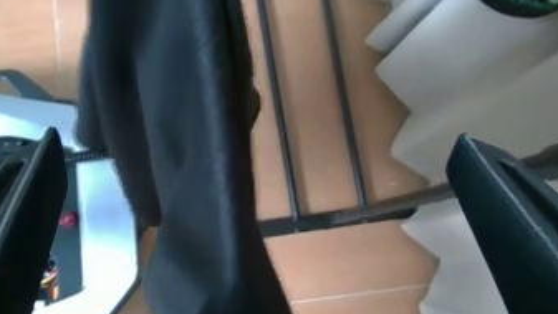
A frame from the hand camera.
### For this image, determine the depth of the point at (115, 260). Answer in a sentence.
The point at (115, 260) sits about 92.4 cm away.

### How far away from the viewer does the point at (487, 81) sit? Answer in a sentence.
It's 95.0 cm away.

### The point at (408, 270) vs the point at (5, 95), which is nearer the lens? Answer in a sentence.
The point at (5, 95) is in front.

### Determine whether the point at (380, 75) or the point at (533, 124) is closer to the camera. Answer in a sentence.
The point at (533, 124) is the nearer one.

